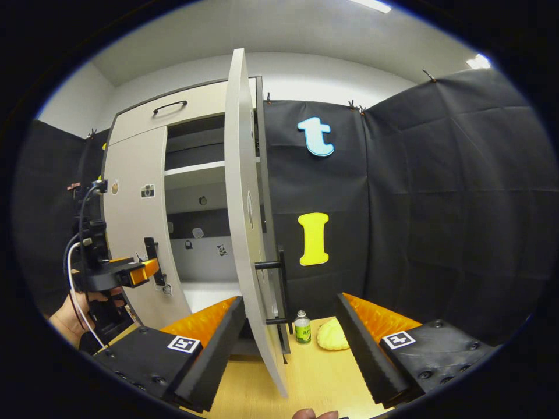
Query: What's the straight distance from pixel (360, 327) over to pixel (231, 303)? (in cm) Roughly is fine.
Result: 10 cm
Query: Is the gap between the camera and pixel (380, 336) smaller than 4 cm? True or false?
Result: False
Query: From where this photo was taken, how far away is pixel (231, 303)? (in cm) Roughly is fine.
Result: 12 cm
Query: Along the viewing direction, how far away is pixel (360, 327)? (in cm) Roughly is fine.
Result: 7 cm
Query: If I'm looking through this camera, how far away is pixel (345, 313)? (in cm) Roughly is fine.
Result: 10 cm
